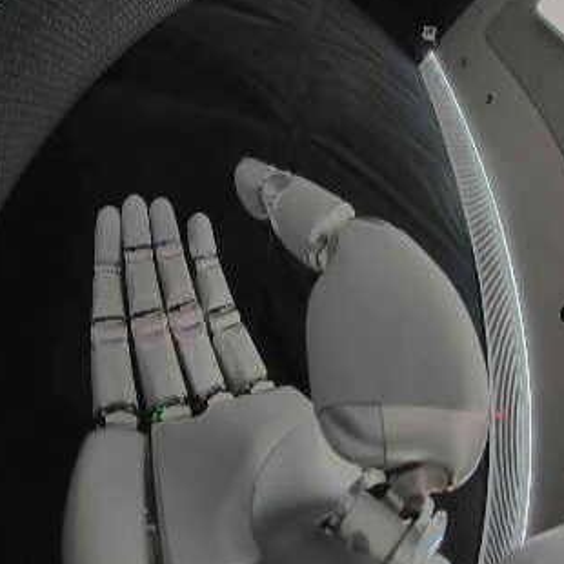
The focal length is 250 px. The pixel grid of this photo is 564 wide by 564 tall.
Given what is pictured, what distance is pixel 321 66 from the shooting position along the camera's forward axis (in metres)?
1.16

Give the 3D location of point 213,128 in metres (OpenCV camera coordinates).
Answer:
(-0.228, -0.408, 0.732)

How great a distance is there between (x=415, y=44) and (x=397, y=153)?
211.0cm

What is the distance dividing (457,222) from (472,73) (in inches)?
65.17

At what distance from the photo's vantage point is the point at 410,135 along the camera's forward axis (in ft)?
4.71

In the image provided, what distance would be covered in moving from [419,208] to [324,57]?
35.78 inches

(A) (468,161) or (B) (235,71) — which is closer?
(B) (235,71)

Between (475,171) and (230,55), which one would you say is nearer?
(230,55)

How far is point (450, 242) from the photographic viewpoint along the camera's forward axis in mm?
1315

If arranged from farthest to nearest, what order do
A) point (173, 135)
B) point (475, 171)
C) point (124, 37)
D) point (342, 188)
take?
point (475, 171) > point (342, 188) > point (173, 135) > point (124, 37)

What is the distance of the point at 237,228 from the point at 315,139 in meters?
0.53

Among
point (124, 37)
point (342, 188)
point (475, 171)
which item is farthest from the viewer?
point (475, 171)

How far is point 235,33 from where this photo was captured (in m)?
0.91

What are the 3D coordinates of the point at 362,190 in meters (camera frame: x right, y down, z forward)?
(0.360, -0.319, 1.017)

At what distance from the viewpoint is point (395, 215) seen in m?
1.09

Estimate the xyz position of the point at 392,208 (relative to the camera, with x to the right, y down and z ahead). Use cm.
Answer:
(53.1, -27.4, 108.9)

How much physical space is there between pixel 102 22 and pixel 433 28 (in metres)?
3.54

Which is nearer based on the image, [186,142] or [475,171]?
[186,142]

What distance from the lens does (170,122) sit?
2.146 ft

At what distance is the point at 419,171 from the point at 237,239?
50.39 inches

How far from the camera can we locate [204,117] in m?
0.72

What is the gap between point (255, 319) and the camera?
642mm

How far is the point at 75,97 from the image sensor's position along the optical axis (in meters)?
0.20
